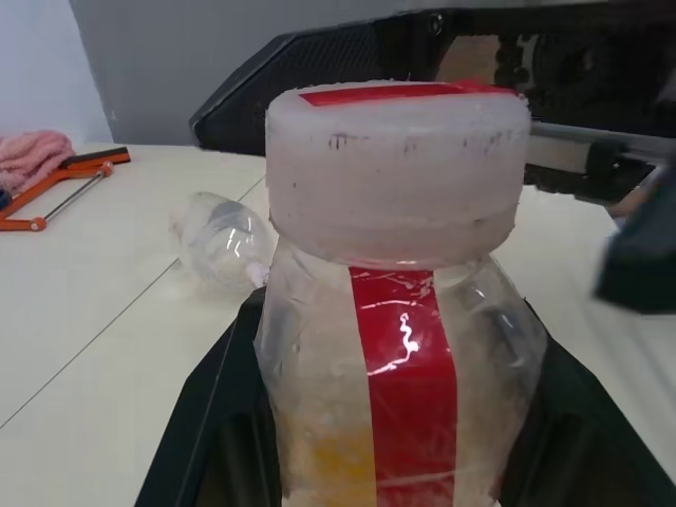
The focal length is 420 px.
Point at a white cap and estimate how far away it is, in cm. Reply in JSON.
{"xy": [388, 182], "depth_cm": 5.4}
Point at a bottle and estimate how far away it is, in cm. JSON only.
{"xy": [399, 348], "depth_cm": 5.7}
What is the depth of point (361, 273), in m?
0.060
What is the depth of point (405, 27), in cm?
10.0
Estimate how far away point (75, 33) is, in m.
0.717
